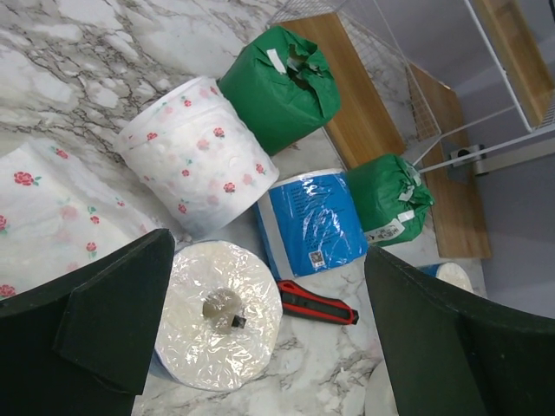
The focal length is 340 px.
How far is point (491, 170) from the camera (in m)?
0.704
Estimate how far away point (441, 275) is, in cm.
46.1
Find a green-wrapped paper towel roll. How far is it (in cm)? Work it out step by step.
Position in the image: (280, 87)
Edge pixels: (251, 43), (313, 130)
Apparent size = sqrt((313 - 251)^2 + (130 - 43)^2) = 107 px
Actual size ≈ 10.4 cm
Distance from the camera = focal length * actual size / apparent size = 340 * 10.4 / 107 = 33.0 cm
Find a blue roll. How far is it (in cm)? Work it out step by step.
Position in the image: (309, 223)
Edge pixels: (297, 176), (323, 271)
Apparent size = sqrt((323 - 297)^2 + (271 - 176)^2) = 98 px
Actual size ≈ 9.9 cm
Distance from the camera = focal length * actual size / apparent size = 340 * 9.9 / 98 = 34.3 cm
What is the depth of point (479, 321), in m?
0.067
